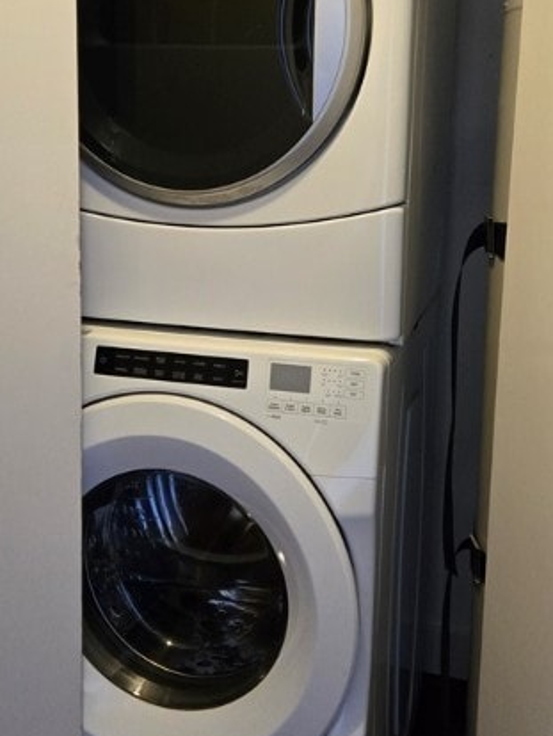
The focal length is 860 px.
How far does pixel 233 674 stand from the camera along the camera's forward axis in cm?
145

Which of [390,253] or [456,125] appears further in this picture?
[456,125]

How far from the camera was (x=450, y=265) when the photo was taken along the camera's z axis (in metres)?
1.85

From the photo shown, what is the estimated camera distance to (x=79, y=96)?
4.12ft

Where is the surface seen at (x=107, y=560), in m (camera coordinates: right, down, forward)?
(-0.29, 0.32, 1.51)

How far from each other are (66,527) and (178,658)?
1.15 feet

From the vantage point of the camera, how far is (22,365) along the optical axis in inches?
49.0

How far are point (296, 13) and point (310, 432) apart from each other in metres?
0.60

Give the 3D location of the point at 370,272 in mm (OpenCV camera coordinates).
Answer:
(137, -139, 1235)

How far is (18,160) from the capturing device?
1.18 meters

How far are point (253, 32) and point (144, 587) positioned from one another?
94cm

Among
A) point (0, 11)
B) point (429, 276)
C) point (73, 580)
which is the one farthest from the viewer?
point (429, 276)

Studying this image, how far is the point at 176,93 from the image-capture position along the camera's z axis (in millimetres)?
1270

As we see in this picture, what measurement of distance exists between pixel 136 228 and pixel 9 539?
0.49 m

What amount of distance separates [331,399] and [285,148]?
0.37m

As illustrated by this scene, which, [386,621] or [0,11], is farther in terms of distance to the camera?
[386,621]

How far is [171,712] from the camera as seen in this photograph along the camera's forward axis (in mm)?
1420

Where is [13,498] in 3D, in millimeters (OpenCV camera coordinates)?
(-380, 185, 1280)

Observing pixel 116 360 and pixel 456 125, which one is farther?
pixel 456 125

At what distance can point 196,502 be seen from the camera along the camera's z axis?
4.80 ft

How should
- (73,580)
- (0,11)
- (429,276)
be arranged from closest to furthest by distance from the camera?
(0,11) < (73,580) < (429,276)

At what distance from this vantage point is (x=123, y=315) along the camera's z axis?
1.35m

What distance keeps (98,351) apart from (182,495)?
299 millimetres
